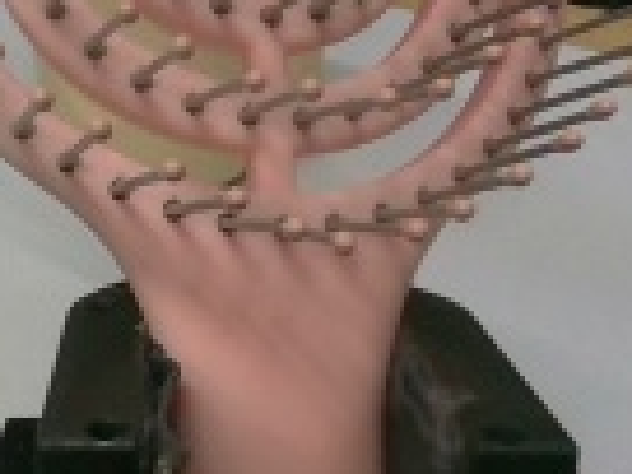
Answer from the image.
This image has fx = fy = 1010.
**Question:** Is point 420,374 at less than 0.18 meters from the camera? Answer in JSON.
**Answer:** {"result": true}

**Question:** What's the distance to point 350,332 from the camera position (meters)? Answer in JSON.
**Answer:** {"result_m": 0.09}

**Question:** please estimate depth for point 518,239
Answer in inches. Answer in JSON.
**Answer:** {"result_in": 13}

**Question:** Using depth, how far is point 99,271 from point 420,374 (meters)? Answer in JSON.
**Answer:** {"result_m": 0.23}

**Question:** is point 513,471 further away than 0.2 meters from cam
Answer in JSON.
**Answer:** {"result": false}

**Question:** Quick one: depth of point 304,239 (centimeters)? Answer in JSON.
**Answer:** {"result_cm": 8}

